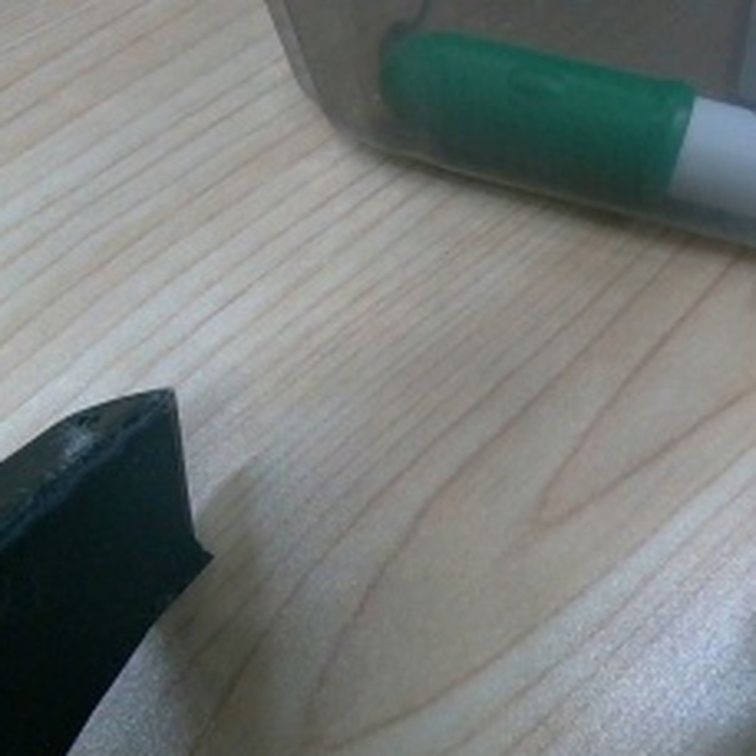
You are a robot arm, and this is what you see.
the green-capped marker at column 572, row 123 width estimate ... 2cm
the green-capped marker at column 572, row 123 major axis length ... 5cm
